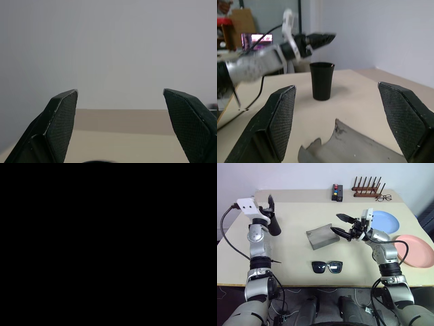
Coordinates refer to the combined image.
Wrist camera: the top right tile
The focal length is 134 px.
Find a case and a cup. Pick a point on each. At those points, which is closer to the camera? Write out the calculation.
Case: pixel (353, 145), depth: about 24.4 cm
Cup: pixel (322, 81), depth: about 40.5 cm
Compare the depths: 24.4 < 40.5
Closer to the camera: case
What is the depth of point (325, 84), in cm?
41.1
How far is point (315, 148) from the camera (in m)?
0.24
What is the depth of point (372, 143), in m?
0.22
